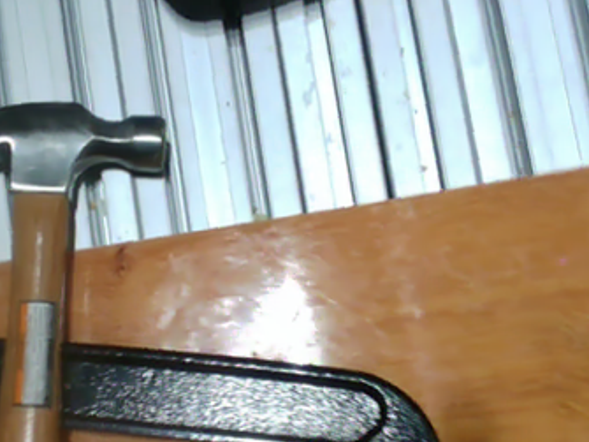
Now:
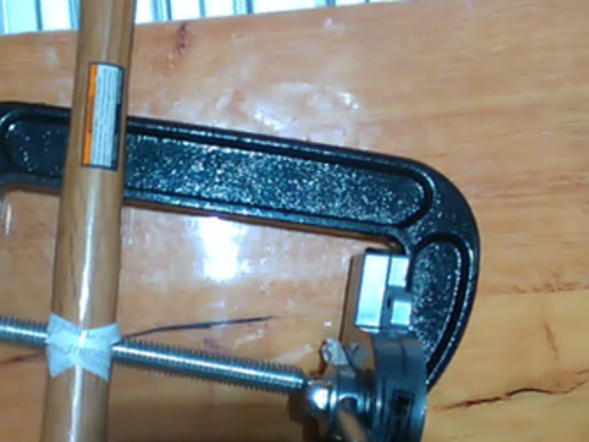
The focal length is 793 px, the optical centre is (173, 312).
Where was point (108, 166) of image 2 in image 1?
[40, 404]
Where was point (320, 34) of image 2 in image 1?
[258, 247]
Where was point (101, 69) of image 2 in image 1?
[31, 307]
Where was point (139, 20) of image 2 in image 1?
[79, 246]
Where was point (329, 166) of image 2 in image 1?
[275, 383]
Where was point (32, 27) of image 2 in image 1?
out of view
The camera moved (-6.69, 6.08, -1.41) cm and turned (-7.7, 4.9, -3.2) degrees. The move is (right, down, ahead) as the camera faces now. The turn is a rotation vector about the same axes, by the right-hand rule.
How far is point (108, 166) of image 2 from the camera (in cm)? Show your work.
In image 1: (40, 404)
Lens distortion: small
Corrected for the turn = (40, 404) rotated by (7.7, -4.9, 3.2) degrees = (-32, 288)
Parallax in x = -32 − 108 = -140 px
Pixels from centre = -32 − 173 = -205 px
Depth = (focal length × move right − pixels from centre × move ahead) / parallax = (793 × (-6.69) − (-205) × (-1.41)) / (-140) = (-5305.17 − 289.05) / (-140) = -5594.22 / (-140) = 40.0 cm
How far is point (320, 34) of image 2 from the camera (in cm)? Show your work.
In image 1: (258, 247)
Lens distortion: small
Corrected for the turn = (258, 247) rotated by (7.7, -4.9, 3.2) degrees = (197, 142)
Parallax in x = 197 − 320 = -123 px
Pixels from centre = 197 − 173 = 24 px
Depth = (focal length × move right − pixels from centre × move ahead) / parallax = (793 × (-6.69) − 24 × (-1.41)) / (-123) = (-5305.17 − (-33.84)) / (-123) = -5271.33 / (-123) = 42.9 cm
